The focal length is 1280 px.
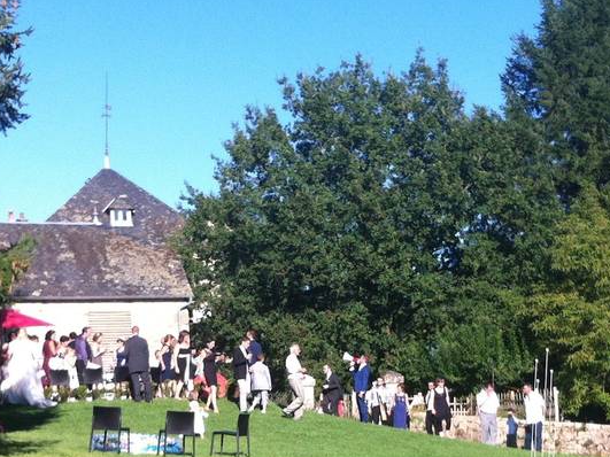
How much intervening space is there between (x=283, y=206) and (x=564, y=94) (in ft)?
41.1

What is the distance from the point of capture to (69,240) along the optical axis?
6017cm

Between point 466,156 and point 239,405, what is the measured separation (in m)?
19.3

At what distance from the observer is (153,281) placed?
192 ft

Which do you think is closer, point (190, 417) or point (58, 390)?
point (190, 417)

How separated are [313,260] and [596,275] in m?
11.3

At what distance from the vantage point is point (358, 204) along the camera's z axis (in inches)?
1904

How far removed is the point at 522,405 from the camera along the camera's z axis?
4157cm

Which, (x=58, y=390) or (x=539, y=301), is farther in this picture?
(x=539, y=301)

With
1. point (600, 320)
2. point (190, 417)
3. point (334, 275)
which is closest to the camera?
point (190, 417)

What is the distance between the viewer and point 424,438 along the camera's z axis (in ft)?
98.7

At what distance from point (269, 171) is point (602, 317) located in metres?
16.2

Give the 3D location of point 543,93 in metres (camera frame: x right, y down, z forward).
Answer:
(9.67, -5.46, 51.91)

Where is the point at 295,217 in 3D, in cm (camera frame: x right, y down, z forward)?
(-35, -41, 4852)

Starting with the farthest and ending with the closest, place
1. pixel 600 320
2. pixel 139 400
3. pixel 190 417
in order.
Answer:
1. pixel 600 320
2. pixel 139 400
3. pixel 190 417

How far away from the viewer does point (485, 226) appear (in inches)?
1932

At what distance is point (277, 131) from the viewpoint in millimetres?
51222

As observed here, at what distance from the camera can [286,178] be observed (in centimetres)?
4958

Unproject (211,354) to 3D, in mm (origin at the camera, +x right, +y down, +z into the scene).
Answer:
(-2336, 3154, 32385)

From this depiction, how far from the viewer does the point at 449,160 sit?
4876 centimetres

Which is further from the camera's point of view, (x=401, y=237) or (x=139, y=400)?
(x=401, y=237)

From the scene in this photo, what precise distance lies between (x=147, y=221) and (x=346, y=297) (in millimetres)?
20045

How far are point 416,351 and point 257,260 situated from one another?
7.63 m
